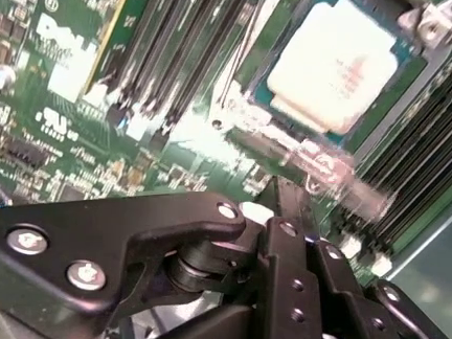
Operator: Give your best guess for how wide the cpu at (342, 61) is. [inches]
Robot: 1.7 in
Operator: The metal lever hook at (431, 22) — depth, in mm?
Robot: 164 mm
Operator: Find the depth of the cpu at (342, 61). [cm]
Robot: 17.0 cm
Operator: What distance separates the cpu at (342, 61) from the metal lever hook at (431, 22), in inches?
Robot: 1.5 in
